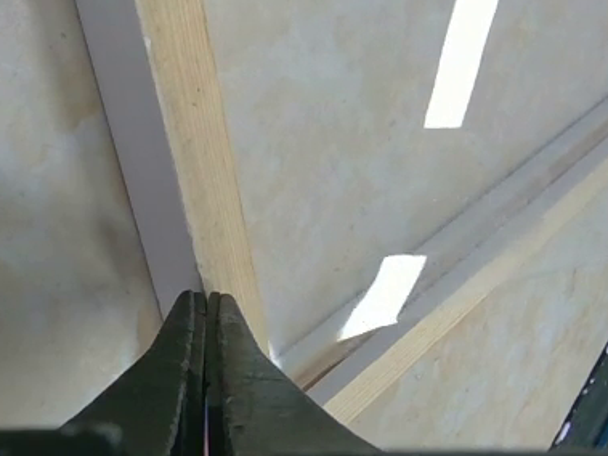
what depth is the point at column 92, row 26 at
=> 129 millimeters.
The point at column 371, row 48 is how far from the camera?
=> 200 millimeters.
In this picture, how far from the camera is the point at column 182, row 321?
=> 120 millimeters.
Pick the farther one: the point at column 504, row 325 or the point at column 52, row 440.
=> The point at column 504, row 325.
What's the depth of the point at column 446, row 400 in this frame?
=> 300 millimeters.
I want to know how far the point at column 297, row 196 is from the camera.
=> 194 millimeters.
